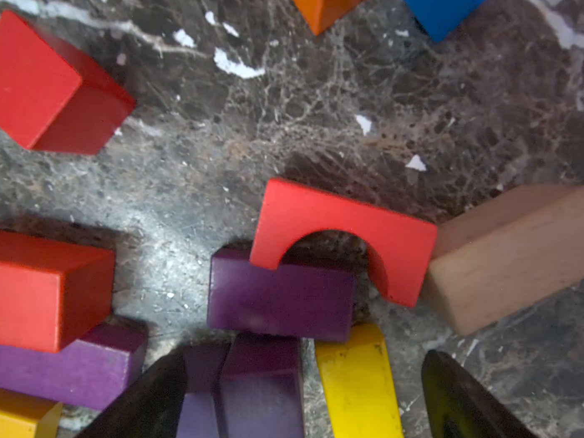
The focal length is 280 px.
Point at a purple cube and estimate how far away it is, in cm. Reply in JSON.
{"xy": [296, 301], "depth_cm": 11.3}
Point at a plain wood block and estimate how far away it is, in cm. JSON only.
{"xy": [527, 243], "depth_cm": 9.8}
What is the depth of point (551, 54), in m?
0.12
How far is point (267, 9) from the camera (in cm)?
11.4
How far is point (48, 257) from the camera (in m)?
0.11
